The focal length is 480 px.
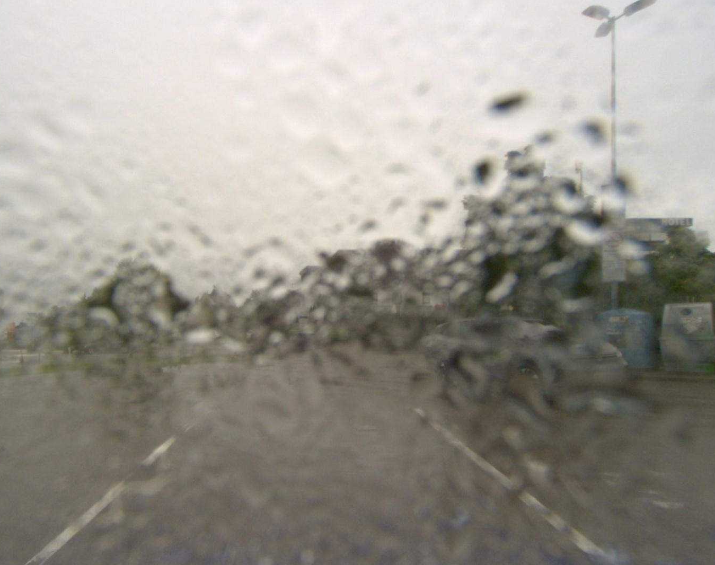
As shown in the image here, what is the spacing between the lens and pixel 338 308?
45966 millimetres

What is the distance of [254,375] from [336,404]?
6.34m

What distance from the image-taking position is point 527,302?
17890 millimetres

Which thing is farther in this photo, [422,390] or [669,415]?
[669,415]

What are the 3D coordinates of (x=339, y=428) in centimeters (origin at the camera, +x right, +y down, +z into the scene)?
(-33, 231, 747)

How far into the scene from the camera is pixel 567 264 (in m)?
16.3

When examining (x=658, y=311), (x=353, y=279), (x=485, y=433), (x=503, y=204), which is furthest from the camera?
(x=353, y=279)

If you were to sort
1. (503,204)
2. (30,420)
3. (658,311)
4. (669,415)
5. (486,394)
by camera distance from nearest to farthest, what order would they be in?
(30,420) → (486,394) → (669,415) → (658,311) → (503,204)

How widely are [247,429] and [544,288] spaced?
12.4 metres

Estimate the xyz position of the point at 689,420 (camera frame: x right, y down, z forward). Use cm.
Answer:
(762, 328, 1221)

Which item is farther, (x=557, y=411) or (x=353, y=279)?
(x=353, y=279)

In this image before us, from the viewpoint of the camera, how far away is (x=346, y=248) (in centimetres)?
6882

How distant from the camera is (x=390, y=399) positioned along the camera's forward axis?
10.2m

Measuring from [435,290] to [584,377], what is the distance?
5642 centimetres

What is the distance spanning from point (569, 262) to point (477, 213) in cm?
343

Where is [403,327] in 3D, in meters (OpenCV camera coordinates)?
(3.57, 3.88, 41.43)

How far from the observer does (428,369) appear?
476 inches

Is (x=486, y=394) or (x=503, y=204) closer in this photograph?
(x=486, y=394)

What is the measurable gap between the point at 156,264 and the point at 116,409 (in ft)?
52.5

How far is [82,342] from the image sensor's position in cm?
4703

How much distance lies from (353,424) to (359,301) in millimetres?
37919

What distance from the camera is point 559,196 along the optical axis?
18.0m

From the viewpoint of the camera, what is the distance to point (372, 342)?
41732 millimetres
